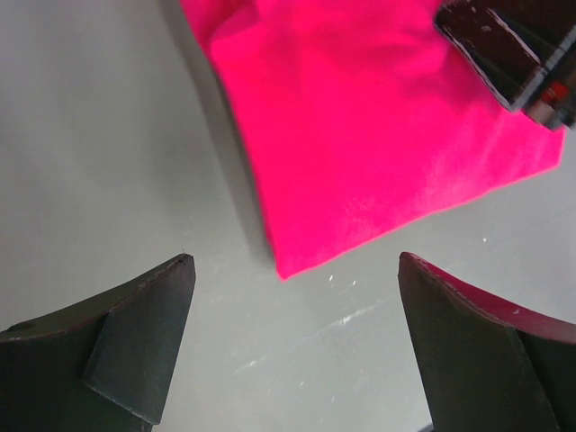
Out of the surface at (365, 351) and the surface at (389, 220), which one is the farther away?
surface at (365, 351)

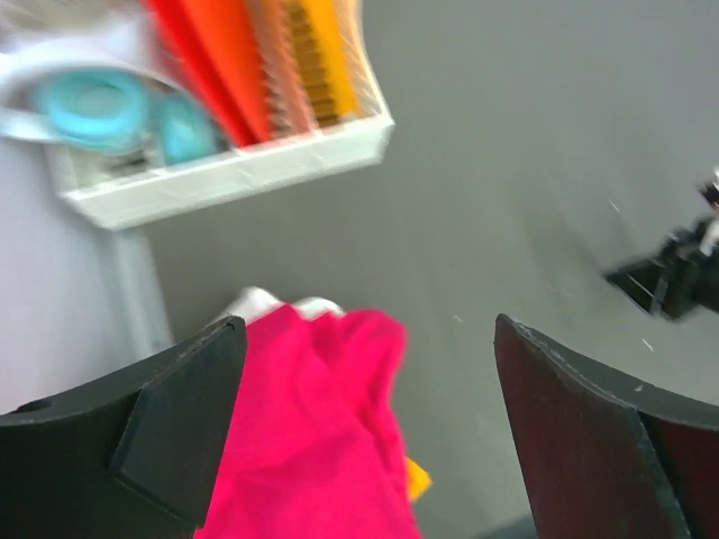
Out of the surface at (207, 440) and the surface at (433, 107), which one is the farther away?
surface at (433, 107)

